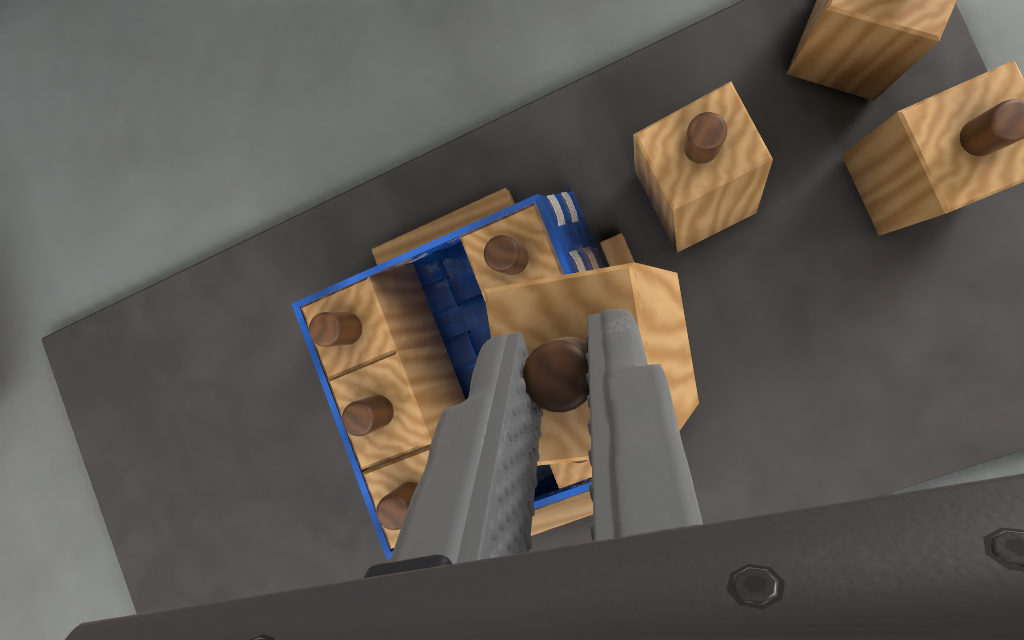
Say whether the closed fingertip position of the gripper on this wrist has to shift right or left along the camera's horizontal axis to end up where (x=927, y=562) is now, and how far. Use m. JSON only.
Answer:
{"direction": "right", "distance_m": 0.022}

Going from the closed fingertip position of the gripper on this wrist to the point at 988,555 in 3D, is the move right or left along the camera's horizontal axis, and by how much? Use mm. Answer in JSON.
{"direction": "right", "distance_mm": 26}

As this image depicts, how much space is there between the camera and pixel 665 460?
0.094 meters

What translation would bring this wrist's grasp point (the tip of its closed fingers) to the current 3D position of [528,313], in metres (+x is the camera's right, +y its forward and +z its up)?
(-0.008, 0.009, 0.011)

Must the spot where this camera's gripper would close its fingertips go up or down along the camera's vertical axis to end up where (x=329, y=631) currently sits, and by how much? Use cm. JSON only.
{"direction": "down", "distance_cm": 2.3}

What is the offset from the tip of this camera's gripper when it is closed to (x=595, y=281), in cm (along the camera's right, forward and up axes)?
(0.8, 0.5, 1.9)

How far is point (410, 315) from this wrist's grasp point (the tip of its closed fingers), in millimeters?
204

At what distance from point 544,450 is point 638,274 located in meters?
0.051

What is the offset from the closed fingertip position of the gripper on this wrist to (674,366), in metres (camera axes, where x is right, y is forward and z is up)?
(0.036, 0.037, -0.005)

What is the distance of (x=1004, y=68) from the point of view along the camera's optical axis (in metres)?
0.261

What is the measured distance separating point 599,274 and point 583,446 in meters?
0.043

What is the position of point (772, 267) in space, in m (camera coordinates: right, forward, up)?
(0.144, 0.355, 0.029)

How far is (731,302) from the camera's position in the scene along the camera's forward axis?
1.178 feet

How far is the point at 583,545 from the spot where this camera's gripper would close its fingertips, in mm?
90

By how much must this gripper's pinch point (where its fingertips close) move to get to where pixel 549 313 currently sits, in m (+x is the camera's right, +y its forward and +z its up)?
(-0.003, 0.008, 0.011)

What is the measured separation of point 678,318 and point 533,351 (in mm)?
91

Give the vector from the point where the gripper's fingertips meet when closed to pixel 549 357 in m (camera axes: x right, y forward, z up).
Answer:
(-0.005, -0.017, 0.001)

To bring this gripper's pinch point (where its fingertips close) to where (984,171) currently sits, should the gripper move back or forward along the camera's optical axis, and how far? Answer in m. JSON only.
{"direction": "forward", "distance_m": 0.108}

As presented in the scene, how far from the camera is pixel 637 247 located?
0.369 meters

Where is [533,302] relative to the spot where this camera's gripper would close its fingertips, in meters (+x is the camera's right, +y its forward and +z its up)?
(-0.007, 0.009, 0.014)
